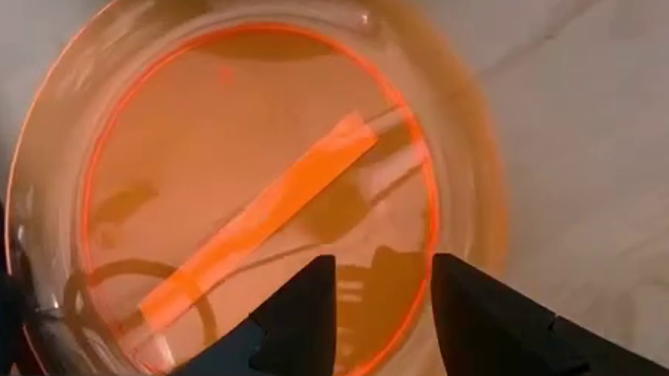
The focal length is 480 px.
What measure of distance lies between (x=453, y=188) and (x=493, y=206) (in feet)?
0.042

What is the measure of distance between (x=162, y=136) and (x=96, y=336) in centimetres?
7.2

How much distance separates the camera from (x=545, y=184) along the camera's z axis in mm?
141

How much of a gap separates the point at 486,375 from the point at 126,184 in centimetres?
13.4

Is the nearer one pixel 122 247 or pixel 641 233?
pixel 641 233

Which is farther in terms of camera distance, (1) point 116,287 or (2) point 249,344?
(1) point 116,287

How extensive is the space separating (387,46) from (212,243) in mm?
85

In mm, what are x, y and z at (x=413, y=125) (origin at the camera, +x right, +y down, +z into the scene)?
(24, -19, 149)

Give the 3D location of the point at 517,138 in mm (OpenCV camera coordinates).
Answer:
(55, -15, 144)

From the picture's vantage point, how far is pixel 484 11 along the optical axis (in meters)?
0.149

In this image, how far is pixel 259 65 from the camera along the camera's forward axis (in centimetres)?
15.9

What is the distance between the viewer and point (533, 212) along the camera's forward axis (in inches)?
5.55

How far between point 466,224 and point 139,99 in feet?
0.384

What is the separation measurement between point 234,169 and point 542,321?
11.1 cm

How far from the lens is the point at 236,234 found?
0.156 metres

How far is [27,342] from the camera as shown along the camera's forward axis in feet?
0.536

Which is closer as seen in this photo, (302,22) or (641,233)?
(641,233)

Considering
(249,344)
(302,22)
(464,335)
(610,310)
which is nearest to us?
(249,344)

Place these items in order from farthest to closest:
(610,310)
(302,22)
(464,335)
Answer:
(302,22), (610,310), (464,335)

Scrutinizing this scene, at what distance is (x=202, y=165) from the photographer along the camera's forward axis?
0.523ft

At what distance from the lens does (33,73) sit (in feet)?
0.587

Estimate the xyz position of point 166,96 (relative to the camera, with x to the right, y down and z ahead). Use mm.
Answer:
(-57, -31, 164)

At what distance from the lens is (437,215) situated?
0.478ft
